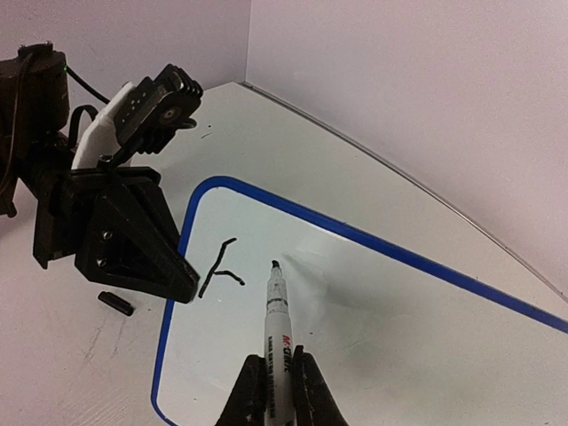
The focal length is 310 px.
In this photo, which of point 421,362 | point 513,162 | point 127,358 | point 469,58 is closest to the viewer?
point 421,362

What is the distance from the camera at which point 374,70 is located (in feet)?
1.574

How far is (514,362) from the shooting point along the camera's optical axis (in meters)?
0.119

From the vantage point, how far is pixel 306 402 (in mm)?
64

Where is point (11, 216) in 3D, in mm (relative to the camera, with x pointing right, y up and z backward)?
(-227, -3, -192)

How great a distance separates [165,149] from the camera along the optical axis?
48.1cm

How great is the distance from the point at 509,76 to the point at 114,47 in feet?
2.085

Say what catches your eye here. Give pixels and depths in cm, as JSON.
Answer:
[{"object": "whiteboard", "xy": [373, 302], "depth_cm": 14.4}, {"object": "marker", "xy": [277, 324], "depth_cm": 10.6}]

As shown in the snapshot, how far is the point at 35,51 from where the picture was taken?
0.505 ft

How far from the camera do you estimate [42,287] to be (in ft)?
0.929

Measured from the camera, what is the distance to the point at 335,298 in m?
0.150

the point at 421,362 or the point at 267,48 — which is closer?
the point at 421,362

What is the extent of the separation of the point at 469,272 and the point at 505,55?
316 mm

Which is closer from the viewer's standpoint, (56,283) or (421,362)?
(421,362)

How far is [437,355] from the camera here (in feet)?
0.441

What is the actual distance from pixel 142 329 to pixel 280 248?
211 millimetres

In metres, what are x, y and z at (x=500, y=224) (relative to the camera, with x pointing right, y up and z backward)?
(0.390, -0.021, -0.438)

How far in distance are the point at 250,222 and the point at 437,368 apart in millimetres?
130
